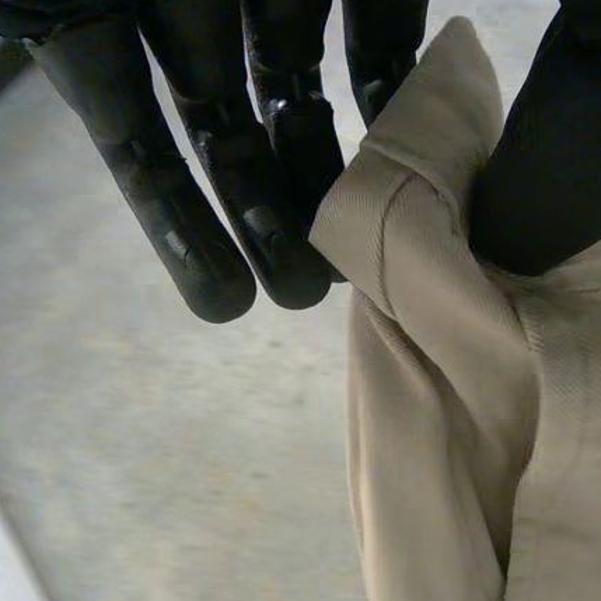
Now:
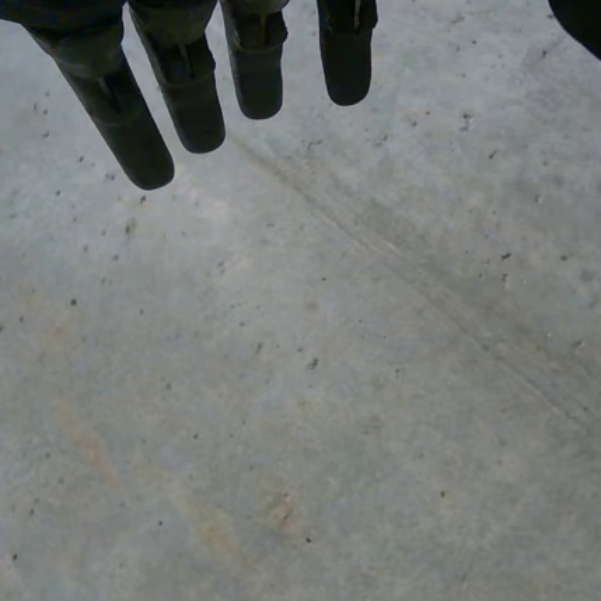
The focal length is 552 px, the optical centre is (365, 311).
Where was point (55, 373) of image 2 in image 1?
[253, 547]
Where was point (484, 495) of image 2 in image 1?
out of view
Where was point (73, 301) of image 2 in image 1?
[258, 474]
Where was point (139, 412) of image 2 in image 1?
[337, 589]
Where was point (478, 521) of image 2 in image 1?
out of view
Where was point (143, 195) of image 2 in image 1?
[307, 365]
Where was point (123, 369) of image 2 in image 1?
[316, 544]
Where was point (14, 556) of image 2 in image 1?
out of view
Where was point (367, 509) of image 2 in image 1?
out of view
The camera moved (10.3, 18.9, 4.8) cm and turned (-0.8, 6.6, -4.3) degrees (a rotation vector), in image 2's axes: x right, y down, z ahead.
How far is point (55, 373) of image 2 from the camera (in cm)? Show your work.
In image 1: (253, 547)
Lens distortion: small
Without the rotation = (253, 547) rotated by (0.8, -6.6, 4.3) degrees = (168, 534)
Shift in y = 534 - 373 = 161 px
Pixels from centre = 534 - 311 = 223 px
Depth = (focal length * move down - pixels from centre * move ahead) / shift = (552 * 18.9 - 223 * 4.8) / 161 = (10432.8 - 1070.4) / 161 = 9362.4 / 161 = 58.2 cm
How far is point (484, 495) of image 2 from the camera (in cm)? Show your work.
In image 1: out of view, so can't triangulate
Estimated depth ~ 47.1 cm
